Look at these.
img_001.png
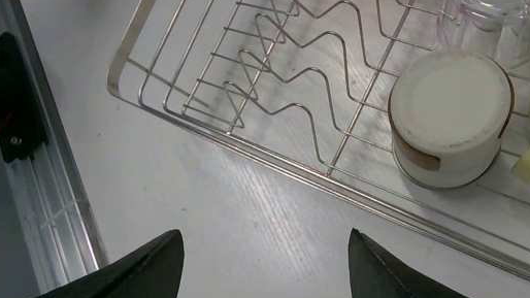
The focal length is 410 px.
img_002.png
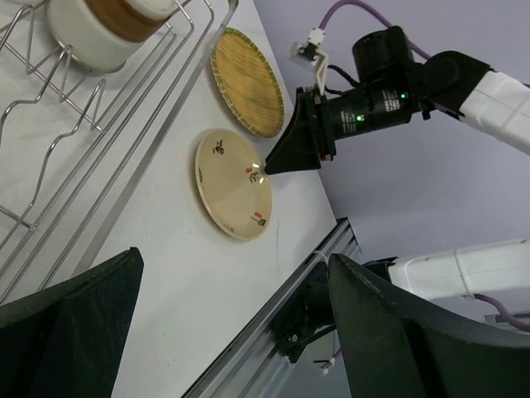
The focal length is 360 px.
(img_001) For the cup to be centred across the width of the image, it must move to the left.
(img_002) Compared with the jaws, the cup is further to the left in the image.
